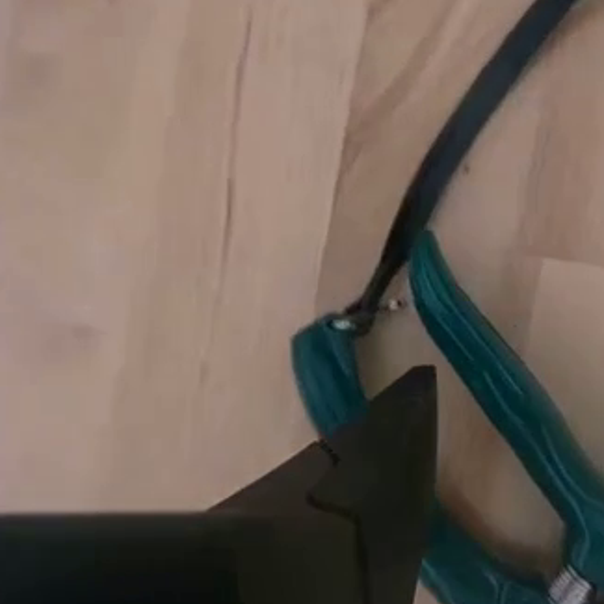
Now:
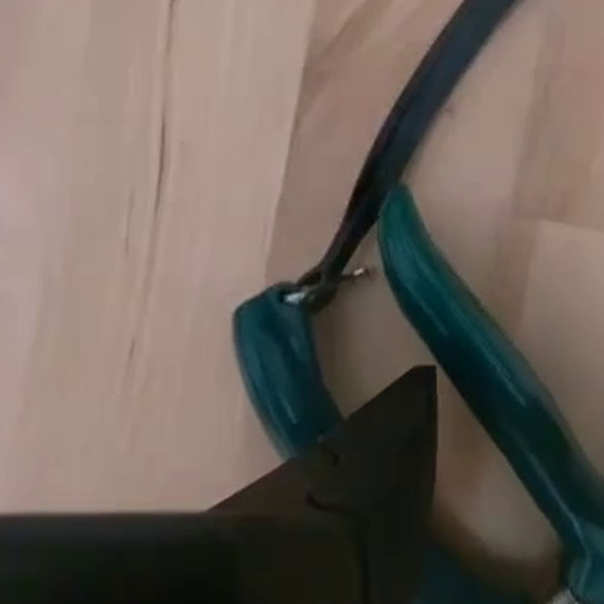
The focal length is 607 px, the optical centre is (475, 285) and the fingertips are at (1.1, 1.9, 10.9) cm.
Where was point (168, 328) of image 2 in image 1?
[235, 352]
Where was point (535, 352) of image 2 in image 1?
[540, 366]
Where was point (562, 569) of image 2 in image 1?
[565, 548]
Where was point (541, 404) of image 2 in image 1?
[545, 408]
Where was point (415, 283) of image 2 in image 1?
[438, 309]
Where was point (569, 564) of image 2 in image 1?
[572, 543]
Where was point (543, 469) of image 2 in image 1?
[548, 460]
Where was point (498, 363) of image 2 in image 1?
[509, 375]
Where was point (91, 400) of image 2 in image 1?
[170, 413]
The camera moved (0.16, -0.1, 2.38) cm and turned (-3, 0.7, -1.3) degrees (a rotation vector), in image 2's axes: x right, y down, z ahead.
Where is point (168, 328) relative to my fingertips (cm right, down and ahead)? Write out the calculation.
In image 1: (235, 352)
Lens distortion: small
Corrected for the turn = (235, 352) rotated by (3, -0.7, 1.3) degrees = (226, 315)
Parallax in x = 226 - 168 = 58 px
Pixels from centre = 226 - 475 = -249 px
Depth = (focal length × move right - pixels from centre × move ahead) / parallax = (607 × 0.16 - (-249) × 2.38) / 58 = (97.12 - (-592.62)) / 58 = 689.74 / 58 = 11.9 cm
Right of the camera = (x - centre x) × depth / focal length = (168 - 475) × 11.9 / 607 = -6.0 cm
Down from the camera = (y - centre y) × depth / focal length = (328 - 285) × 11.9 / 607 = 0.8 cm
Offset = (right, down, depth) - fingertips = (-6.0, 0.8, 11.9) - (1.1, 1.9, 10.9) = (-7.1, -1.1, 1.0) cm
Between the fingers? no
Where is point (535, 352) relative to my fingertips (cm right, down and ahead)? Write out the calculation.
In image 1: (540, 366)
Lens distortion: small, but there's too little parallax to triangulate reliably
Depth by eye ≈ 11.6 cm
Right of the camera = (x - centre x) × depth / focal length = (535 - 475) × 11.6 / 607 = 1.1 cm
Down from the camera = (y - centre y) × depth / focal length = (352 - 285) × 11.6 / 607 = 1.3 cm
Offset = (right, down, depth) - fingertips = (1.1, 1.3, 11.6) - (1.1, 1.9, 10.9) = (0.0, -0.6, 0.7) cm
Between the fingers? maybe
